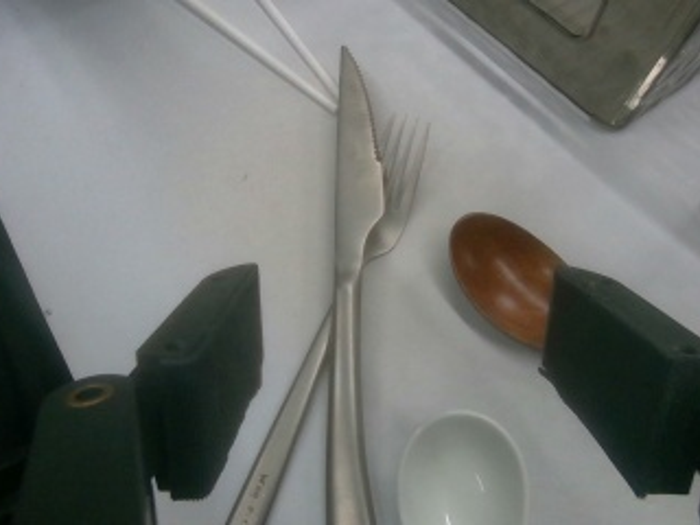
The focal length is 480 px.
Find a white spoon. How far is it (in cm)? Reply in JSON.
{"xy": [462, 469], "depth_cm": 15.8}
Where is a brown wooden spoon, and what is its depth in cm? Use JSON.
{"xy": [497, 272], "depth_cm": 18.3}
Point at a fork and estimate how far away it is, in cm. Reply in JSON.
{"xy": [399, 173], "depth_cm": 22.3}
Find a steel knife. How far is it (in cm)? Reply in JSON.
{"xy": [355, 206], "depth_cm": 20.0}
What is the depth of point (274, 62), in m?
0.258
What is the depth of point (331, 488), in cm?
16.4
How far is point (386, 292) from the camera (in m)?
0.200
